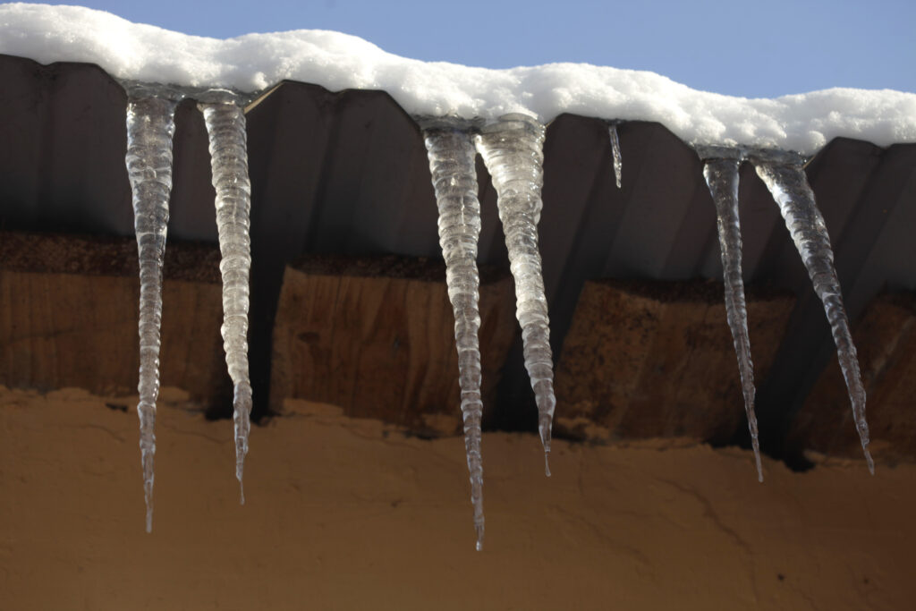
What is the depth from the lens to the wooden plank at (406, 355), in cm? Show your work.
Opposite edges: (271, 345), (512, 345)
Physical size parallel to the image plane ≈ 16.5 cm
Size in pixels = 512 − 271 = 241 px
Focal length ≈ 2840 px
Depth = focal length × physical size / size in pixels = 2840 × 16.5 / 241 = 194.4 cm
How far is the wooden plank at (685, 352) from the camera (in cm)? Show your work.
Opposite edges: (558, 358), (774, 358)
Physical size parallel to the image plane ≈ 15.0 cm
Size in pixels = 774 − 558 = 216 px
Depth = focal length × physical size / size in pixels = 2840 × 15.0 / 216 = 197.2 cm
